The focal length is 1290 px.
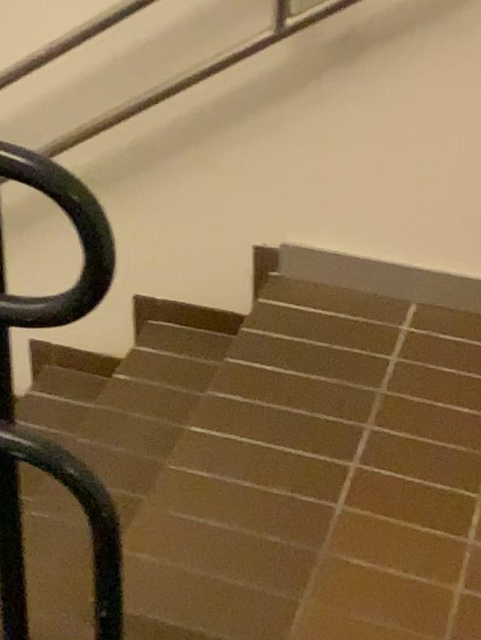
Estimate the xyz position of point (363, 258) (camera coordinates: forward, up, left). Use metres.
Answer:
(2.63, 0.13, -0.25)

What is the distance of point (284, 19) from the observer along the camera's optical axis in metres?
2.37

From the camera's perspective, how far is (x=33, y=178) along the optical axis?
1178 millimetres

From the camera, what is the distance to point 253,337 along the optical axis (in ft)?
8.39

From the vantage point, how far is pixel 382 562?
2034 mm

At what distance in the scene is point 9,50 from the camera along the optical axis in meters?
2.62

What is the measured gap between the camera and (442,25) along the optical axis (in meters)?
2.28

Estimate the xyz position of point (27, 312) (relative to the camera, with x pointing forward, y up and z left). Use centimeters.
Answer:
(132, 1, 22)

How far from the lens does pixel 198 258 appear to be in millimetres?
2728

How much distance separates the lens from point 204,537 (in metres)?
2.07

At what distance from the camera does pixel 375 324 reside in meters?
2.55
